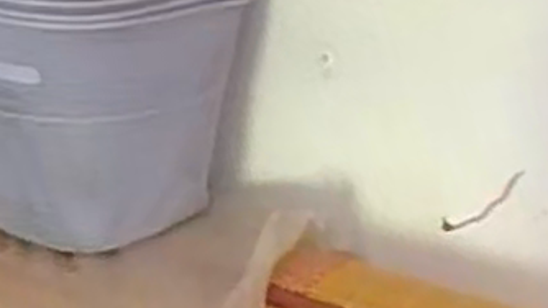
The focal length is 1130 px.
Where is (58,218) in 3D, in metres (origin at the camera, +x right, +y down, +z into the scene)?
(-0.215, 0.064, 1.154)

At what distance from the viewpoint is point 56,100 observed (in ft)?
3.51

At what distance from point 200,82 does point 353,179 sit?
18.6 cm

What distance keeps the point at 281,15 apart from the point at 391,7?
12.0cm

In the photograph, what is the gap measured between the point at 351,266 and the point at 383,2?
0.27 meters

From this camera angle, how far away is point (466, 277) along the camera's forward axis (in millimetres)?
1061

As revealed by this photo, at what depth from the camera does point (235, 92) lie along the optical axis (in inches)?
45.37

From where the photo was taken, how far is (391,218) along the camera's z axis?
1133 mm

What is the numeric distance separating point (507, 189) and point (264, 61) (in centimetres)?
28.4

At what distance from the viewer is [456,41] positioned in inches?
42.51

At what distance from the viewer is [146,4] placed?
1056 millimetres

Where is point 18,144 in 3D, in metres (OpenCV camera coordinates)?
(-0.244, -0.009, 1.103)

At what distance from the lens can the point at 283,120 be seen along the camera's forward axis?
116.6 cm

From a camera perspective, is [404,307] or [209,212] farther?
[209,212]

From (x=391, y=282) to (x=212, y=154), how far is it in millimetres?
249

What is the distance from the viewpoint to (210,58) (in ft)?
3.63

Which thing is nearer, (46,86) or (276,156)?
(46,86)

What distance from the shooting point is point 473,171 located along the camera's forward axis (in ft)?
3.54

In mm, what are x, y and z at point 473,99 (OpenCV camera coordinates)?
(192, -53, 1081)

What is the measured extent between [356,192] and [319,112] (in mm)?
91
